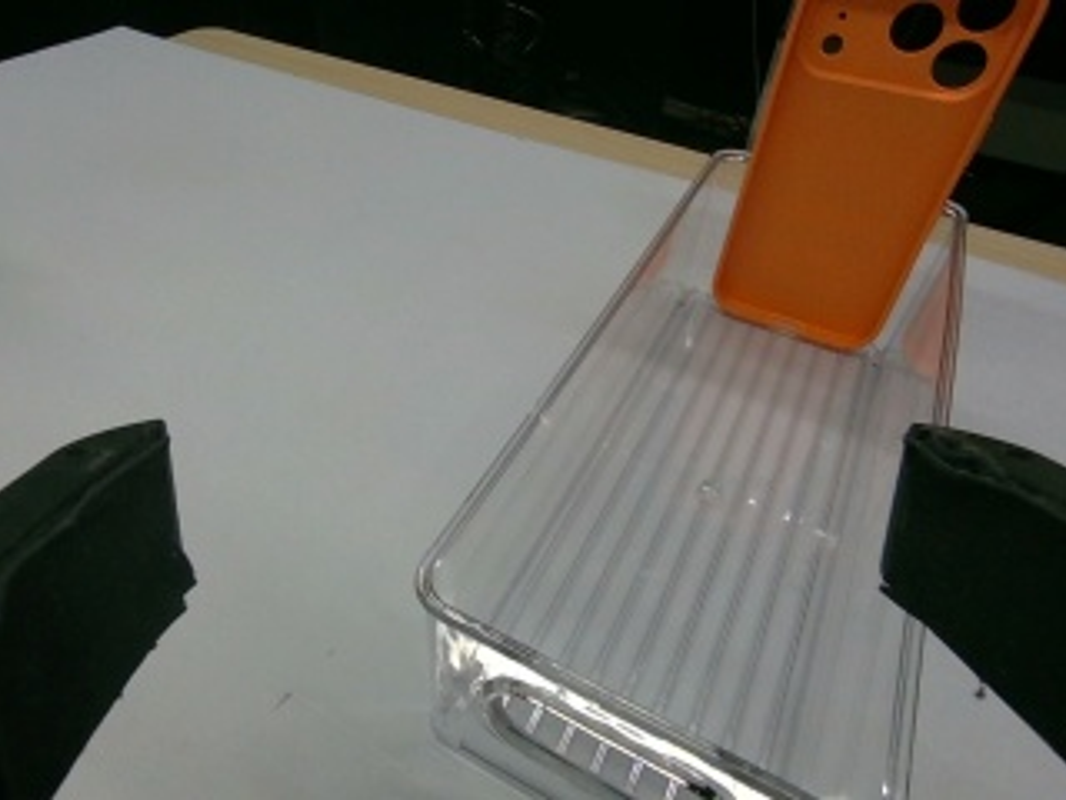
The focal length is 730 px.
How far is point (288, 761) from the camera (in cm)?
19.7
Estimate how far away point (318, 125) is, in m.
0.498
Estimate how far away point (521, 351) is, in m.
0.327
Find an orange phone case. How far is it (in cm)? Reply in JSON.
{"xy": [894, 68], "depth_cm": 26.8}
